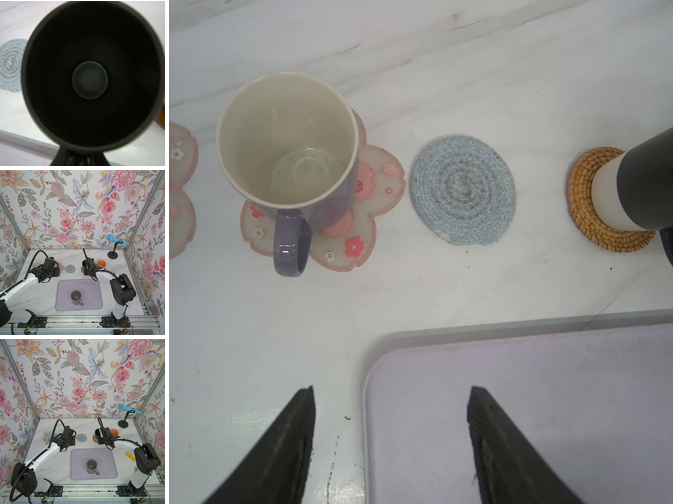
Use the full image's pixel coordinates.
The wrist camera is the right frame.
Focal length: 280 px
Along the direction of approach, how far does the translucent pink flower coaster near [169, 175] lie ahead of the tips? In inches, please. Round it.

roughly 7 inches

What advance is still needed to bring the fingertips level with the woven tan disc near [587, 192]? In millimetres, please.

roughly 222 millimetres

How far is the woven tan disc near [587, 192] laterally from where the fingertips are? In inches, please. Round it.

right 8 inches

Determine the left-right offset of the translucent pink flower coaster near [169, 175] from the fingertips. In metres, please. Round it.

left 0.20 metres

